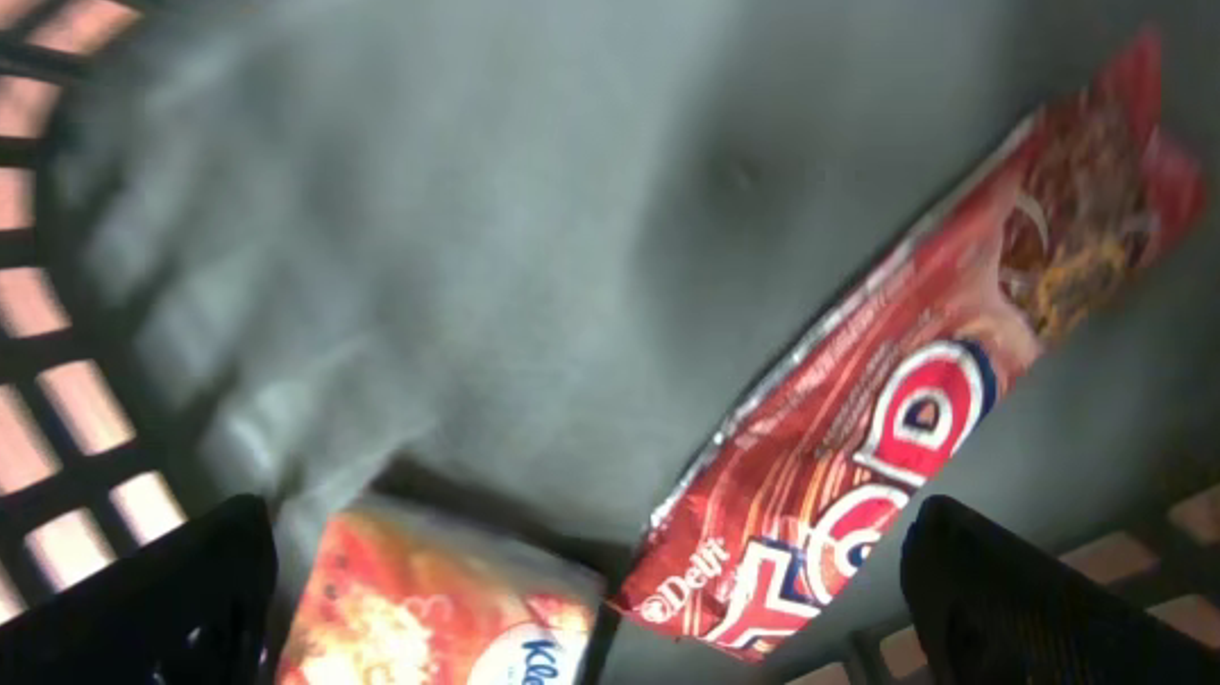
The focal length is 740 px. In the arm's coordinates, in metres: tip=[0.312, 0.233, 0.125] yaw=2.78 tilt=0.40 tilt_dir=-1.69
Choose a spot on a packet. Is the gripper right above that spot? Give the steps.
Packet: pixel (1082, 198)
Going straight down, the gripper lands at: (623, 373)
Error right in the picture ≈ 0.100 m
Error up in the picture ≈ 0.047 m
Picture right, in the arm's axes = (cos(yaw), sin(yaw)) = (cos(2.78), sin(2.78)) = (-0.935, 0.354)
Picture up, in the arm's axes = (-sin(yaw), cos(yaw)) = (-0.354, -0.935)
Move = error right × picture right + error up × picture up = 0.100 × (-0.935, 0.354) + 0.047 × (-0.354, -0.935) = (-0.110, -0.009) m
Target = tip + move = (0.312, 0.233) + (-0.110, -0.009) = (0.202, 0.224) m
Distance to move = √((-0.110)² + (-0.009)²) = 0.110 m
Lined up (within 0.02 m)? 0.110 ≥ 0.02, so no
